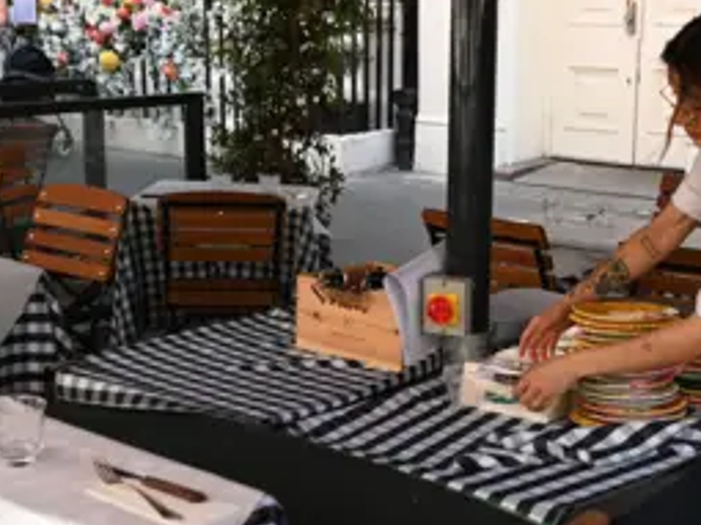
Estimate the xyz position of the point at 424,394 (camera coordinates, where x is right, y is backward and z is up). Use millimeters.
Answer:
(162, -2933, -288)

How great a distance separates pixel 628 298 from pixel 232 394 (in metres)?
1.04

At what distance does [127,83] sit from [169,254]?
5.84 m

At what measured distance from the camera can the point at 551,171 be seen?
10.7m

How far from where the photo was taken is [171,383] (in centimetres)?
300

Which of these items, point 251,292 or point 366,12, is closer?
point 251,292

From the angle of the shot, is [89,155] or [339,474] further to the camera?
[89,155]

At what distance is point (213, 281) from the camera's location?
5439mm

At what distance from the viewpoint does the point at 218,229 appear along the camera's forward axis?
5376 mm

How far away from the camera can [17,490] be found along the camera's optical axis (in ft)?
7.64

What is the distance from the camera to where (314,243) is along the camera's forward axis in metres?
5.59

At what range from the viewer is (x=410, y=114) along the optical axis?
1118 centimetres

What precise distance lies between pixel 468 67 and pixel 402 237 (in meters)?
5.38

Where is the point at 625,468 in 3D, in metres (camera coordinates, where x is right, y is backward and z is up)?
(0.52, -2.51, -0.39)

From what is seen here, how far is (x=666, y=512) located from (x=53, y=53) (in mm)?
9577

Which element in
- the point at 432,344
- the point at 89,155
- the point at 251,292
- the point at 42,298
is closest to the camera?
the point at 432,344

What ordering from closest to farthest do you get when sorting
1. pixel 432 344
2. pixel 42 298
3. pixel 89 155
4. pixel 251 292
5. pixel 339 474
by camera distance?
pixel 339 474
pixel 432 344
pixel 42 298
pixel 251 292
pixel 89 155

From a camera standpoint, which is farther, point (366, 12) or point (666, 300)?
point (366, 12)

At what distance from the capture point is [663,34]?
34.0 ft

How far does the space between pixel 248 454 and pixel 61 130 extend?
4389 millimetres

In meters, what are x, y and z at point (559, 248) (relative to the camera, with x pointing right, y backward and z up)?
(0.92, -5.90, 0.06)

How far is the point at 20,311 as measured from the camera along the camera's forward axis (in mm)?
4246

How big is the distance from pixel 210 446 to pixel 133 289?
2766 mm
